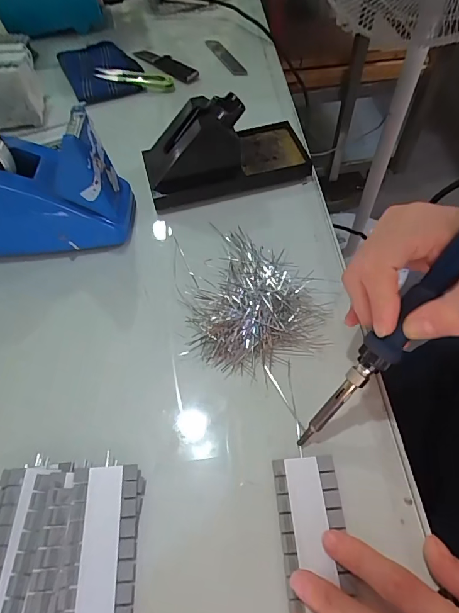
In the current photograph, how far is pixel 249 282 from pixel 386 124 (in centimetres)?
80.5

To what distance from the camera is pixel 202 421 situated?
10.93 inches

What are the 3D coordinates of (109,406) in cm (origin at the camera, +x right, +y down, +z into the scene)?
(-8.5, 7.1, 28.2)

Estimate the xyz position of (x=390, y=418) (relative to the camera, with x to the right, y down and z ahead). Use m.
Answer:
(0.111, 0.077, 0.273)

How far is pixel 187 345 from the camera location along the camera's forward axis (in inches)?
11.88

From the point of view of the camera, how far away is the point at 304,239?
0.36 meters

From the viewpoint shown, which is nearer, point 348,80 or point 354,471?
point 354,471

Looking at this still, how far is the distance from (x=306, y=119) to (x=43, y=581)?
52.01 inches

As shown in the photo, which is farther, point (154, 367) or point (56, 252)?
point (56, 252)

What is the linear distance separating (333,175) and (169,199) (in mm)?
1170

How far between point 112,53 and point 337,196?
1.15 m

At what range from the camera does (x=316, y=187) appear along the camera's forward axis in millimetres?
395

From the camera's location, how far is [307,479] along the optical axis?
0.820 ft

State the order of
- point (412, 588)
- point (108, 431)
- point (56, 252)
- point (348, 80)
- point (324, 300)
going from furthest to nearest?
point (348, 80), point (56, 252), point (324, 300), point (108, 431), point (412, 588)

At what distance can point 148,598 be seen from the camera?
22.4 centimetres

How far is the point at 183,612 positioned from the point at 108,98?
519 mm

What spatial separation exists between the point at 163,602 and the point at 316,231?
0.30 metres

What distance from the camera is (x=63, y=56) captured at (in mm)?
533

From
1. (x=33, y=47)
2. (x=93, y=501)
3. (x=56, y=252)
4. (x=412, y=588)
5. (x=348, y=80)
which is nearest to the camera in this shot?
(x=412, y=588)

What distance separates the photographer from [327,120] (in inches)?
50.46

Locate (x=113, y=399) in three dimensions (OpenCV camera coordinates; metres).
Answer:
(-0.083, 0.067, 0.285)

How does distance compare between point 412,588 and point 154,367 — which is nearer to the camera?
point 412,588

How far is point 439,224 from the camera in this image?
223 millimetres
